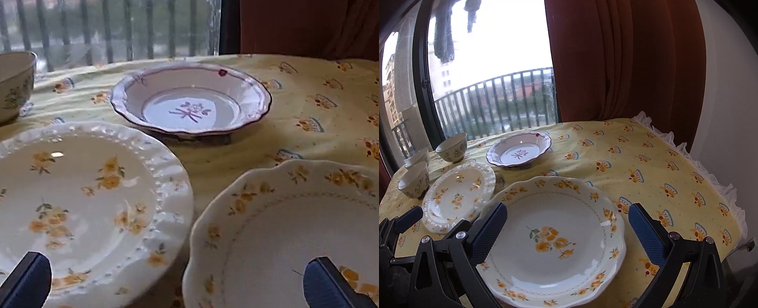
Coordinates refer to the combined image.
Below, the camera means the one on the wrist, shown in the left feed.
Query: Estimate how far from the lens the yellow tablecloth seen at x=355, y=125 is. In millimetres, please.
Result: Approx. 363 mm
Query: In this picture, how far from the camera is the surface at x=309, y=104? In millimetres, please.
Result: Approx. 400 mm
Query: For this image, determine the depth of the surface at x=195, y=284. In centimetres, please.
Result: Approx. 16.6 cm
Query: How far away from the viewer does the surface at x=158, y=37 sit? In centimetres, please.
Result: Approx. 66.7 cm
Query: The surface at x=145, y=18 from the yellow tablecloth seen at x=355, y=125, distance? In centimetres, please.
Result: Approx. 47.6 cm
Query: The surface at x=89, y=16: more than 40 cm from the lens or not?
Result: Yep
